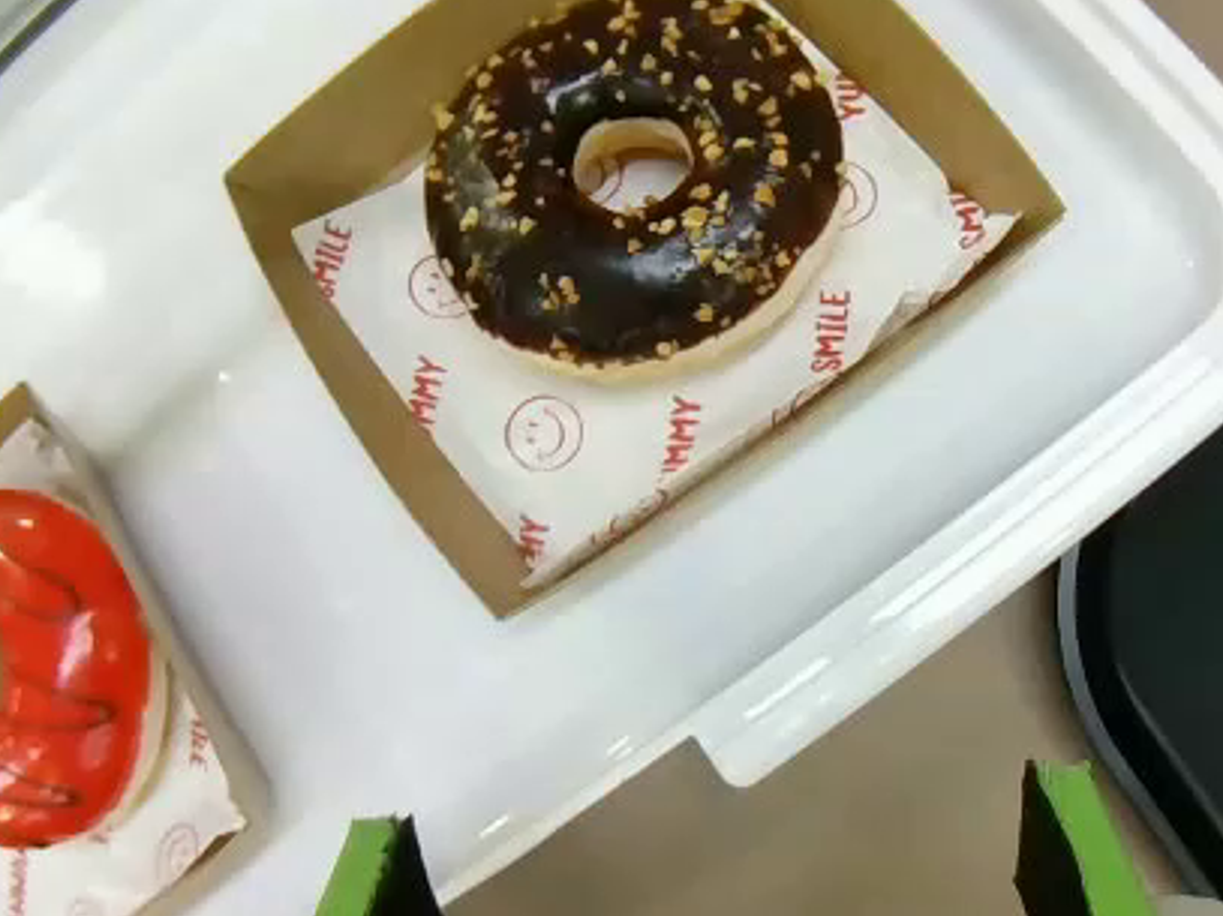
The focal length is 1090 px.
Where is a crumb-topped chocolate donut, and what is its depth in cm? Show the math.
Location: (596, 289)
Endpoints: (451, 275), (824, 88)
Size in pixels = sqrt((824 - 451)^2 + (275 - 88)^2) = 417 px
Actual size ≈ 9.0 cm
Depth = focal length * actual size / size in pixels = 1090 * 9.0 / 417 = 23.5 cm
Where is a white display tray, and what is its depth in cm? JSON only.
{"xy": [55, 244], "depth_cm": 29.2}
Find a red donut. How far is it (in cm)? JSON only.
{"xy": [22, 665], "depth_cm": 22.9}
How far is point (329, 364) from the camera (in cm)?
24.3
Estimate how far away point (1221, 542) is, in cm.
22.9
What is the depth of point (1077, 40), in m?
0.225
